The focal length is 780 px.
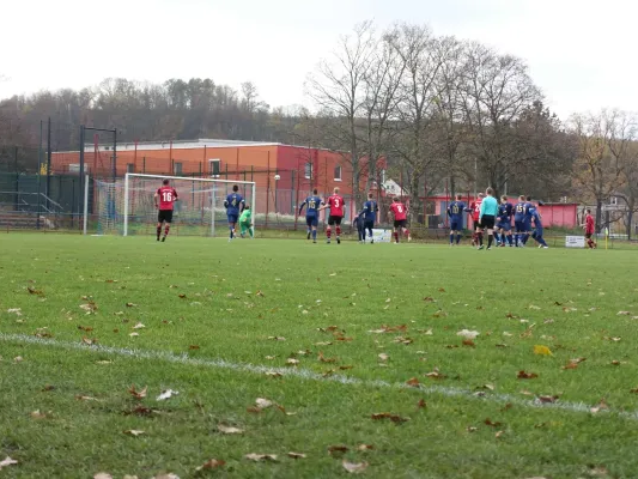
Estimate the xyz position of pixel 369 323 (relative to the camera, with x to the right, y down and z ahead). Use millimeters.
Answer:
(466, 783, 7202)

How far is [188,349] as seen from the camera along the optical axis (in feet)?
19.1

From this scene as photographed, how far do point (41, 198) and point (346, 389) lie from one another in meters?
42.2

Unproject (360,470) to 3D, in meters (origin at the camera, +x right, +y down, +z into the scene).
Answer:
(0.17, 0.96, 3.23)

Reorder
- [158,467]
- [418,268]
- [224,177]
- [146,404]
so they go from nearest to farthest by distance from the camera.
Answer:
[158,467] → [146,404] → [418,268] → [224,177]

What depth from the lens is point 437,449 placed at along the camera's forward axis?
3490mm

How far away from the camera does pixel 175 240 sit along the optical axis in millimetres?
28277

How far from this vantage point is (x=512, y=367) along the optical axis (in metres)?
5.31

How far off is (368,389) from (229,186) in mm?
43621

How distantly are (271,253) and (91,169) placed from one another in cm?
3541

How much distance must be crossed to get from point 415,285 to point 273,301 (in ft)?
9.56

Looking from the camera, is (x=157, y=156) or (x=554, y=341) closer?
(x=554, y=341)

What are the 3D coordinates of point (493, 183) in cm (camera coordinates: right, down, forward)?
(1300, -414, 5789)

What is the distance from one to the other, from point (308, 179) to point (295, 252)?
38.5m

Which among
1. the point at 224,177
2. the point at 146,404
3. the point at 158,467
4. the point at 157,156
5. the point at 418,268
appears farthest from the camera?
the point at 157,156

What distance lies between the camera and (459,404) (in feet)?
14.0

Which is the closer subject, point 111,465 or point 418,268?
point 111,465

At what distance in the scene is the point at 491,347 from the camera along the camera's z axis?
237 inches

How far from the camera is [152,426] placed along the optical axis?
3.81 metres

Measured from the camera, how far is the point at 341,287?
34.3 feet

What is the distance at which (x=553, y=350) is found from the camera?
5.98m

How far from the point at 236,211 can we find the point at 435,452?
2665cm

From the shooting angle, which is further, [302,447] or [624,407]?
[624,407]
